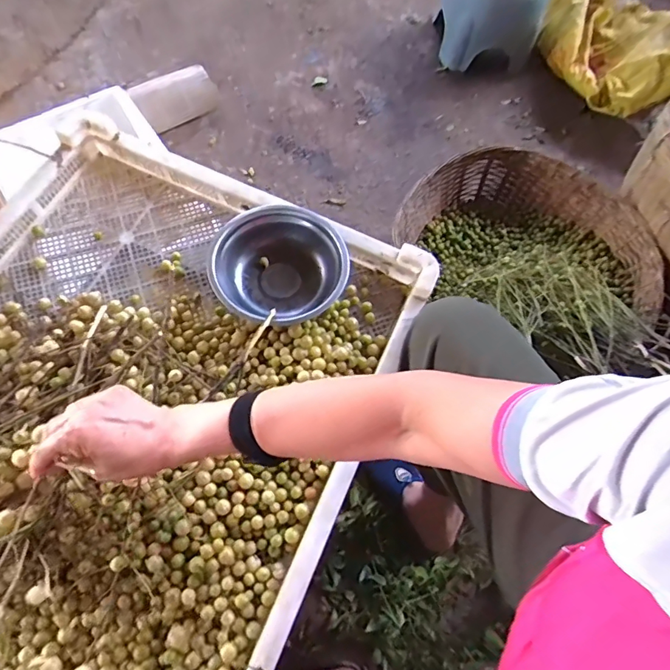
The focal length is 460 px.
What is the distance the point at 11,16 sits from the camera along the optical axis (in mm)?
1035

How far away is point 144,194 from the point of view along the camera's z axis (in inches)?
26.42

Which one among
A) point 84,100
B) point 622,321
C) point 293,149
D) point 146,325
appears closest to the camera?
point 146,325

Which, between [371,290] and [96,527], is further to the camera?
[371,290]

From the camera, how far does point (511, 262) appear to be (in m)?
0.767

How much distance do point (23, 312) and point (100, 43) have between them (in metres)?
0.848

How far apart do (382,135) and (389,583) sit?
0.870 m

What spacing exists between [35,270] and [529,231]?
790 millimetres

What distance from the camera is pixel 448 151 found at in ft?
3.230

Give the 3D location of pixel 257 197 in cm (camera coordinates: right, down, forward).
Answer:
(-10.9, -19.2, 64.3)

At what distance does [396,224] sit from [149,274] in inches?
16.31

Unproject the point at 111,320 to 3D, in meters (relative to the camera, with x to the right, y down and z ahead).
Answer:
(-0.275, -0.018, 0.565)

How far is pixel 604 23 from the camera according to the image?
82.3 centimetres

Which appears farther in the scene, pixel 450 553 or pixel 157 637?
pixel 450 553

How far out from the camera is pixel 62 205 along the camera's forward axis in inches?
25.14

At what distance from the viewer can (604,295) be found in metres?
0.656

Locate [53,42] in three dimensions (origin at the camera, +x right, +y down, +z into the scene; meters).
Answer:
(-0.655, -0.681, 1.068)

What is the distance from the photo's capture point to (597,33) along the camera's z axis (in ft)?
2.749

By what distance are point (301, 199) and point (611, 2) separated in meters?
0.658

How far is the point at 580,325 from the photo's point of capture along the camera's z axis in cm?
66.0

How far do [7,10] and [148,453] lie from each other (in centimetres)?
121.3

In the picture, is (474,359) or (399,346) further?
(399,346)

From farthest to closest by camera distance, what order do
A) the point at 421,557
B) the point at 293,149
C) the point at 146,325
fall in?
1. the point at 293,149
2. the point at 421,557
3. the point at 146,325
